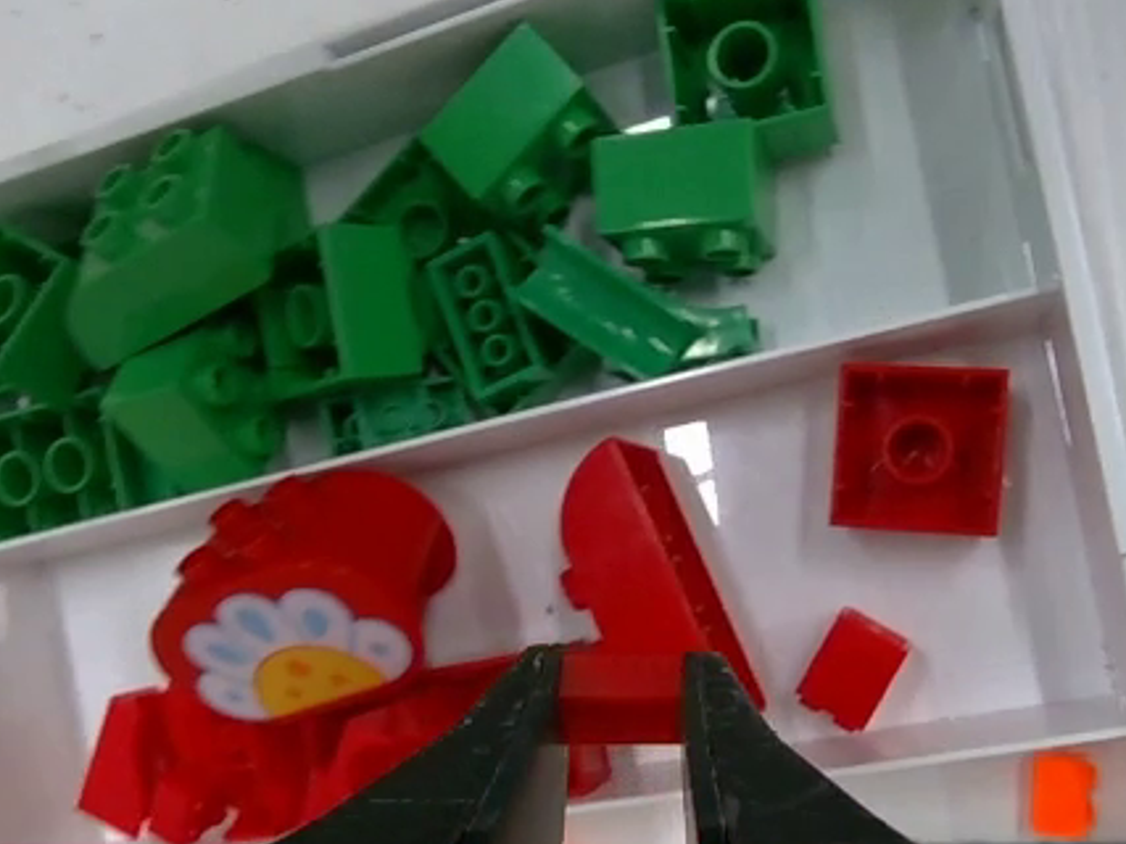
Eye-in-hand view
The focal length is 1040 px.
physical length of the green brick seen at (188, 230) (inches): 2.2
